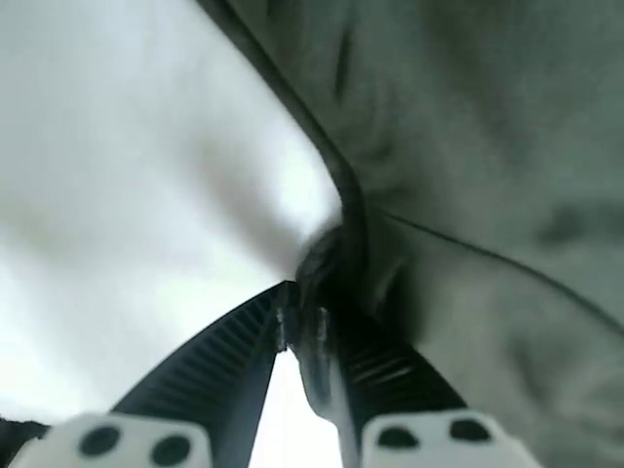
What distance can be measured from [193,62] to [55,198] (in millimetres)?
57

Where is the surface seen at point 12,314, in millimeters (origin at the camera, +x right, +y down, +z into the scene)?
(-102, 26, 145)

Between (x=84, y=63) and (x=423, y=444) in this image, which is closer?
(x=423, y=444)

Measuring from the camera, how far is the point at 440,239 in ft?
0.390

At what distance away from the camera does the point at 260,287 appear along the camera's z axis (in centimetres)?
12.8

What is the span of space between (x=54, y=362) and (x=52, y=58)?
108mm

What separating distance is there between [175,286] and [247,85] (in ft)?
0.213

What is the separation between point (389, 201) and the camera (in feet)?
0.377

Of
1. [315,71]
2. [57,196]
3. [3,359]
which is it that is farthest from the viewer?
[3,359]

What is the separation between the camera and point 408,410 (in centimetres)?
8.3

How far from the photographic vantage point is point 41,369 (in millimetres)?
158

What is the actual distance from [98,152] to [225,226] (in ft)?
0.118

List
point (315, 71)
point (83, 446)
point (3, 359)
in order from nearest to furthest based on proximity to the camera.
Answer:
point (83, 446) → point (315, 71) → point (3, 359)

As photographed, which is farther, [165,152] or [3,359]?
[3,359]

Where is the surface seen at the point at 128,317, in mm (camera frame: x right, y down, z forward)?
(-62, 26, 140)

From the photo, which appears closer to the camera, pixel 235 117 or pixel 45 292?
pixel 235 117

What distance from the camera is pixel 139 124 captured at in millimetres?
105

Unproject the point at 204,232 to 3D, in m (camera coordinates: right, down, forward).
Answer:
(-0.032, -0.001, 0.120)

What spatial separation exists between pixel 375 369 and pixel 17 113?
104 millimetres

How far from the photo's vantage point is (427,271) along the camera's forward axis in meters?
0.122

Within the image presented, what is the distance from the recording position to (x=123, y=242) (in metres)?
0.125

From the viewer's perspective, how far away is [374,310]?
12.7 centimetres
